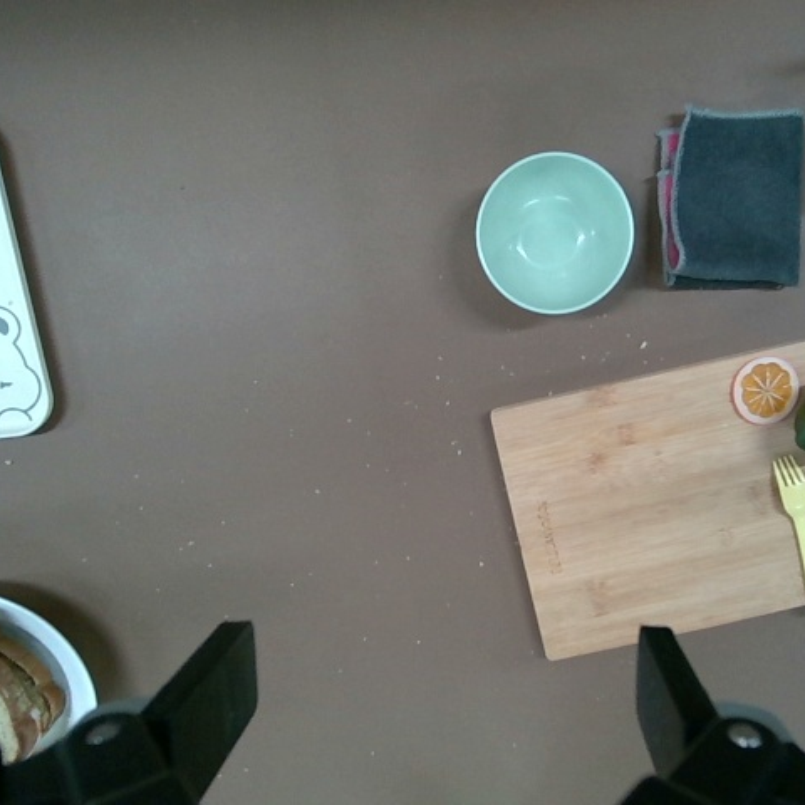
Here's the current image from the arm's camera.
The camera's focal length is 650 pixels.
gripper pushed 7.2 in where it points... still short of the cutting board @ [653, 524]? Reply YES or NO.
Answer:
YES
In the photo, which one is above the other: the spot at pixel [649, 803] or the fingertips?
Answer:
the fingertips
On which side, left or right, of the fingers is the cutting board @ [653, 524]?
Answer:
right
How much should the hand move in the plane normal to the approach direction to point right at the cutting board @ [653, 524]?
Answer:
6.0 in to the right / 3.6 in down
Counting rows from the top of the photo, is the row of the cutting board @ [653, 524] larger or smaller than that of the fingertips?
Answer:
smaller
